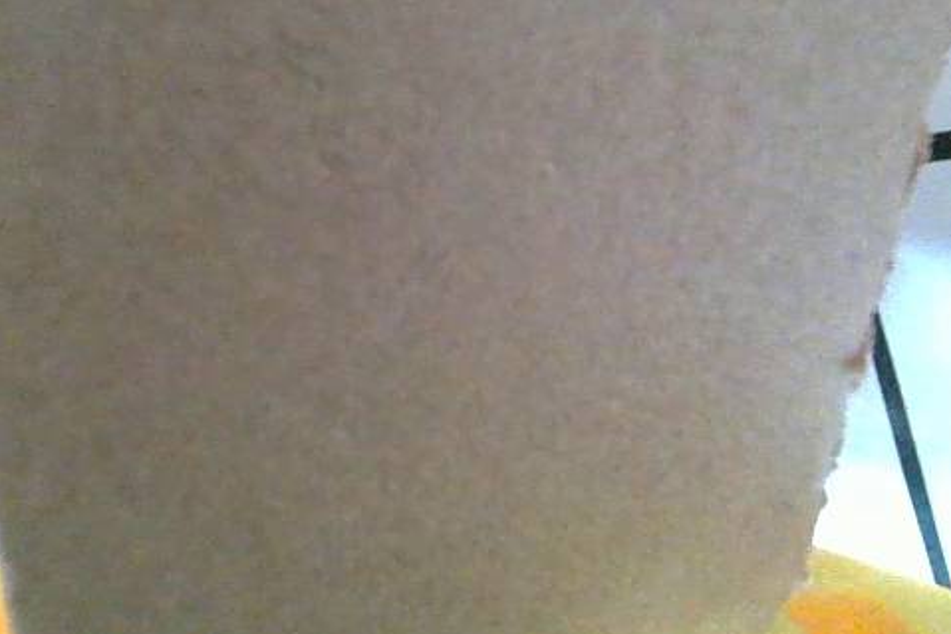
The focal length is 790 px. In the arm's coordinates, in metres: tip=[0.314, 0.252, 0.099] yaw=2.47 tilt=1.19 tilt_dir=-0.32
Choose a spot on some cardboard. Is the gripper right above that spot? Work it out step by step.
Cardboard: pixel (326, 281)
Going straight down, the gripper lands at: (945, 319)
Error right in the image ≈ 0.006 m, after correcting for the viewing angle (in raw pixels, the point is left of the landing spot)
Error up in the image ≈ 0.056 m
Image right, in the arm's axes = (cos(yaw), sin(yaw)) = (cos(2.47), sin(2.47)) = (-0.783, 0.622)
Image up, in the arm's axes = (-sin(yaw), cos(yaw)) = (-0.622, -0.783)
Move = error right * image right + error up * image up = 0.006 * (-0.783, 0.622) + 0.056 * (-0.622, -0.783) = (-0.040, -0.040) m
Goal = tip + move = (0.314, 0.252) + (-0.040, -0.040) = (0.274, 0.212) m
Length of the move = sqrt((-0.040)^2 + (-0.040)^2) = 0.057 m
Lined up (within 0.02 m)? 0.057 >= 0.02, so no
